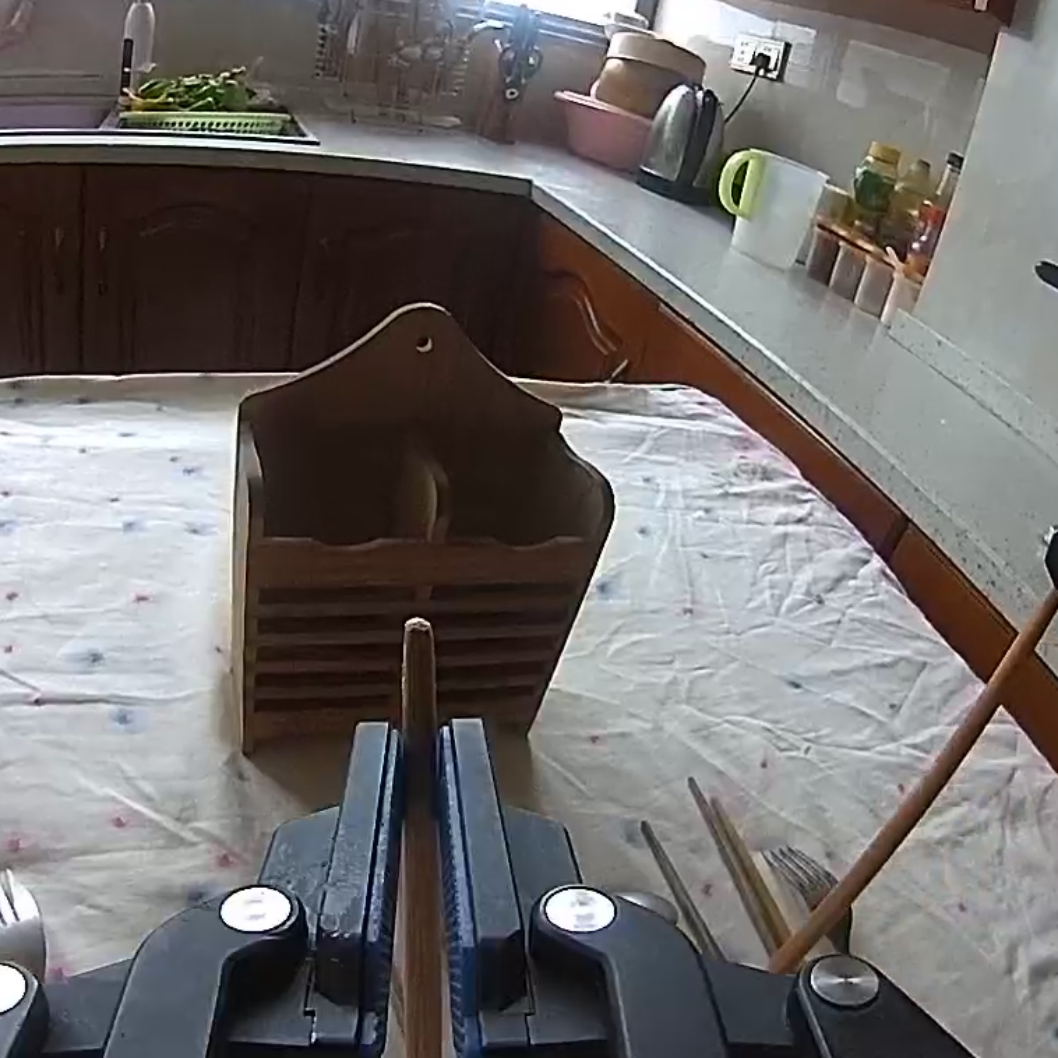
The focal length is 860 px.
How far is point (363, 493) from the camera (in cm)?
37.2
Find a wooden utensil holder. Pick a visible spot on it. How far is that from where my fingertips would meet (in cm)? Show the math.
Where the fingertips would meet: at (407, 753), depth ≈ 13.1 cm
Wooden utensil holder: at (399, 485), depth ≈ 37.0 cm
Forward = object depth − fingertip depth = 37.0 − 13.1 = 23.9 cm
Right of the fingertips ≈ -0.3 cm
Down from the fingertips ≈ -5.3 cm
Total distance = √(forward² + right² + down²) = √(23.9² + (-0.3)² + (-5.3)²) = 24.5 cm
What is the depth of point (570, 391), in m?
0.73
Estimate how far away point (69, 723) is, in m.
0.36
